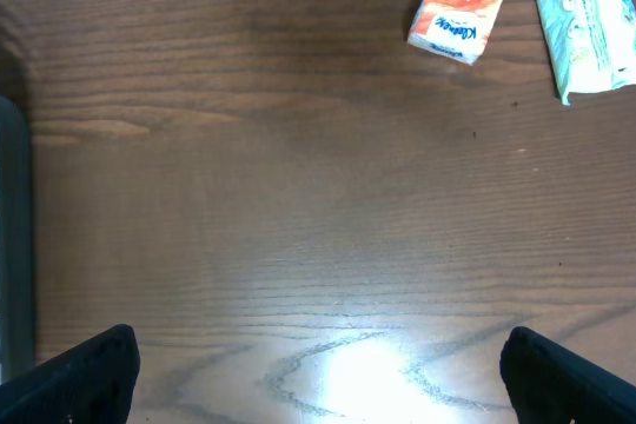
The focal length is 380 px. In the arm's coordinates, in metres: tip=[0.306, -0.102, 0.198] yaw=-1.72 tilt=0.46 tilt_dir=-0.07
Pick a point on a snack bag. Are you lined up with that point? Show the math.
Snack bag: at (451, 27)
Going straight down, the gripper lands at: (326, 256)
Offset right in the image ≈ 0.086 m
Offset up in the image ≈ 0.166 m
Image right, in the arm's axes = (cos(yaw), sin(yaw)) = (cos(-1.72), sin(-1.72)) = (-0.149, -0.989)
Image up, in the arm's axes = (-sin(yaw), cos(yaw)) = (0.989, -0.149)
Move = offset right · image right + offset up · image up = 0.086 · (-0.149, -0.989) + 0.166 · (0.989, -0.149) = (0.151, -0.110) m
Target = tip + move = (0.306, -0.102) + (0.151, -0.110) = (0.457, -0.212) m
Distance to move = √(0.151² + (-0.110)²) = 0.187 m
Lined up (within 0.02 m)? 0.187 ≥ 0.02, so no
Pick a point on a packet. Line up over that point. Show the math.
Packet: at (609, 57)
Going straight down, the gripper lands at: (326, 256)
Offset right in the image ≈ 0.199 m
Offset up in the image ≈ 0.147 m
Image right, in the arm's axes = (cos(yaw), sin(yaw)) = (cos(-1.72), sin(-1.72)) = (-0.149, -0.989)
Image up, in the arm's axes = (-sin(yaw), cos(yaw)) = (0.989, -0.149)
Move = offset right · image right + offset up · image up = 0.199 · (-0.149, -0.989) + 0.147 · (0.989, -0.149) = (0.116, -0.219) m
Target = tip + move = (0.306, -0.102) + (0.116, -0.219) = (0.422, -0.321) m
Distance to move = √(0.116² + (-0.219)²) = 0.248 m
Lined up before the move (within 0.02 m)? 0.248 ≥ 0.02, so no
